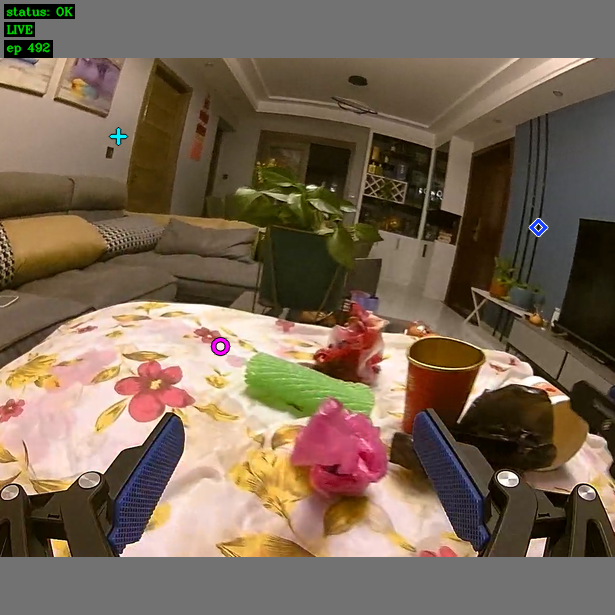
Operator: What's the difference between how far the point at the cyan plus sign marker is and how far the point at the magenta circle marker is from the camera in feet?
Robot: 5.1
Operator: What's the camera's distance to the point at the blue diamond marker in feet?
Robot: 7.6
